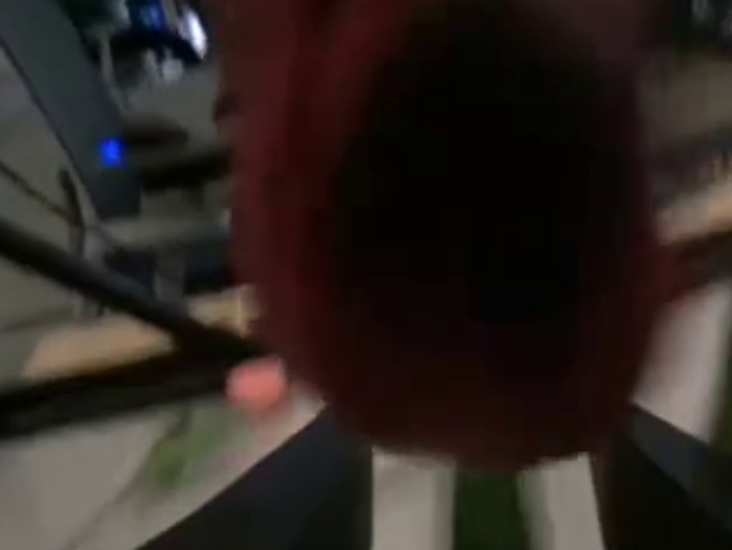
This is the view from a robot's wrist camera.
Distance to the spot at (127, 207) exceeds distance to the spot at (160, 326) by how much?
Options: 0.268 m | 0.536 m | 0.379 m | 0.759 m
0.759 m
What's the depth to the spot at (29, 59)?
Options: 2.003 m | 1.317 m
1.317 m
camera to the spot at (160, 476) distance pls
Options: 0.540 m | 1.159 m
0.540 m
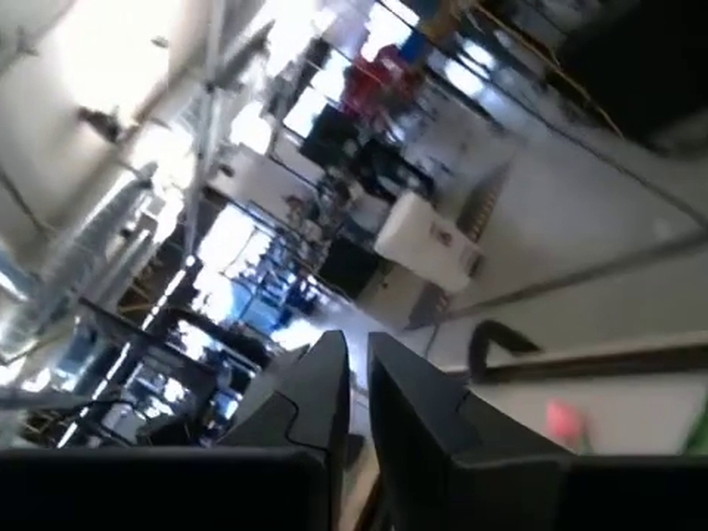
Distance to the spot at (217, 223) exceeds distance to the spot at (639, 345) by how much?
Options: 4.267 m | 2.175 m
4.267 m
What's the depth to the spot at (704, 126)?
Options: 0.992 m | 1.978 m | 3.942 m
1.978 m
camera to the spot at (373, 86) distance pls
Options: 4.354 m | 2.802 m | 6.766 m
4.354 m
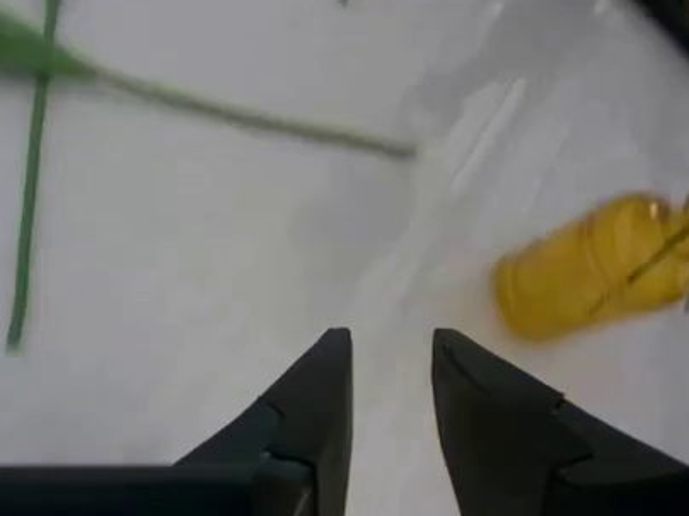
What's the depth to the spot at (442, 302)?
Options: 0.333 m | 0.731 m
0.333 m
camera to the spot at (156, 34) distance pls
Options: 0.308 m | 0.197 m
0.308 m
